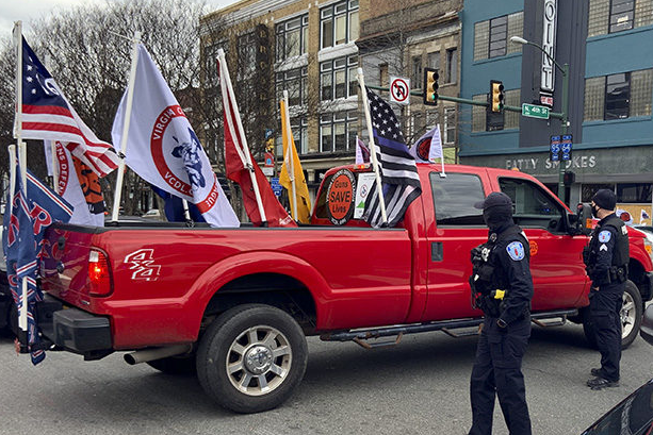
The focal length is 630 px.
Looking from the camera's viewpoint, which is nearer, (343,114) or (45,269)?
(45,269)

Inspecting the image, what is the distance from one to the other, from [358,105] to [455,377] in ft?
100

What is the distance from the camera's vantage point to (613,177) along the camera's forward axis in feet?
83.8

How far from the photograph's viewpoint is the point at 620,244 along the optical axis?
583 cm

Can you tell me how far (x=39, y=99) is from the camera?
5.30m

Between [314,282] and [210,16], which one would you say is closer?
[314,282]

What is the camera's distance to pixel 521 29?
28501 mm

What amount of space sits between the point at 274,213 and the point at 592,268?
3127mm

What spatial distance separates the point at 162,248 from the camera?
4.56m

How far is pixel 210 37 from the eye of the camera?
2536 cm

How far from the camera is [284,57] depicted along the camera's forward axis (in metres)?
29.7

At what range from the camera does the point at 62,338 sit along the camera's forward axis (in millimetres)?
4527

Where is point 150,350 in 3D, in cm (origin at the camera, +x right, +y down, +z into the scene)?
(-133, 101, 487)

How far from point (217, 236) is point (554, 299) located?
3718 millimetres

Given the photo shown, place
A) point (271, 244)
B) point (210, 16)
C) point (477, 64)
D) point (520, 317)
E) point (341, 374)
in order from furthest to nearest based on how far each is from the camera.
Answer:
point (477, 64), point (210, 16), point (341, 374), point (271, 244), point (520, 317)

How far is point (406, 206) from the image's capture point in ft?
19.1

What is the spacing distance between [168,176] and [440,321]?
2891 millimetres

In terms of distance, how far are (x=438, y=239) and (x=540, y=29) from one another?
24.4 metres

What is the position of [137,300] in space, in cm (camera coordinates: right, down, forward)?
(-132, 58, 449)

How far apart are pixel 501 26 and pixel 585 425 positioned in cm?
2776

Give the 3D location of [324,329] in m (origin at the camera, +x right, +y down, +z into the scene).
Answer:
(-0.02, 0.95, 5.40)

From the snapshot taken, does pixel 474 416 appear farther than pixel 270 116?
No

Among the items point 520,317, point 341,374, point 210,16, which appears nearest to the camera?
point 520,317
